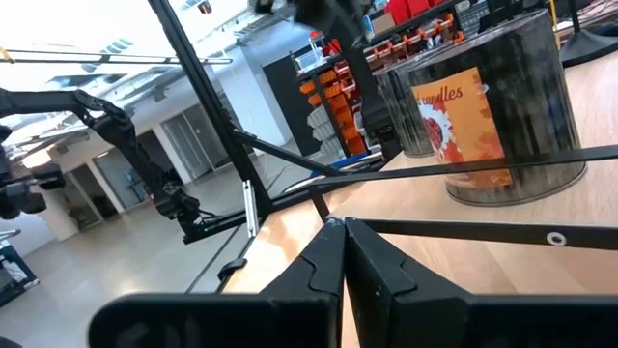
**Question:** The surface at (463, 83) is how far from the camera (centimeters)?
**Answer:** 16.1

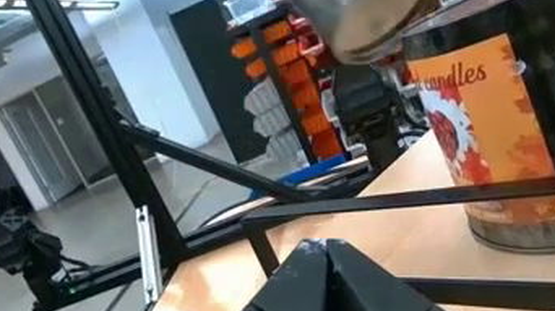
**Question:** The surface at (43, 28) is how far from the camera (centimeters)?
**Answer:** 74.3

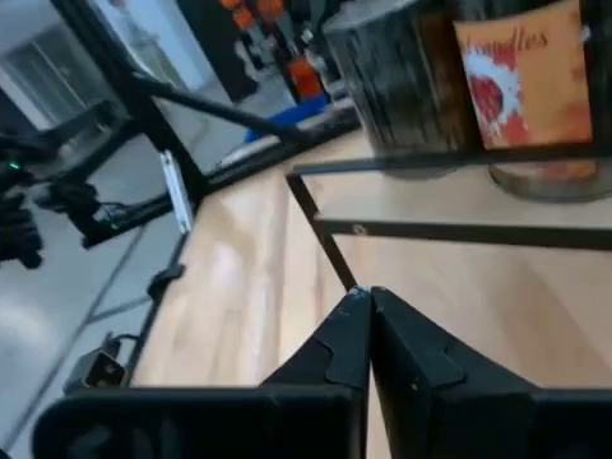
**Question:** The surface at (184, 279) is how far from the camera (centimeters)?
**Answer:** 59.7

